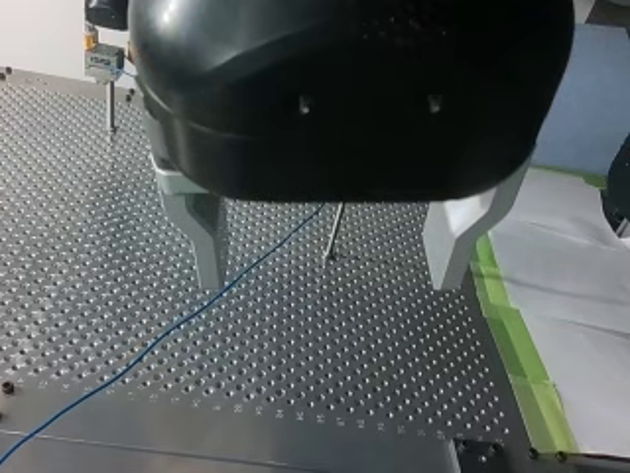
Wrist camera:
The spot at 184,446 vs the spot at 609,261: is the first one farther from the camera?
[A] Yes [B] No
B

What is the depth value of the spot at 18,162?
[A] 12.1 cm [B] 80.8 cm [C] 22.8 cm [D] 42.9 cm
B

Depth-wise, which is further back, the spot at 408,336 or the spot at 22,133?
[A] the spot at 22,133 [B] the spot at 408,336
A

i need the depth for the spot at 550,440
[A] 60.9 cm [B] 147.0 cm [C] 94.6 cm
A

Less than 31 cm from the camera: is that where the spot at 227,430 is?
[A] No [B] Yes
A

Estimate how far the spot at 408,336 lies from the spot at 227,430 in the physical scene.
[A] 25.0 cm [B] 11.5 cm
A

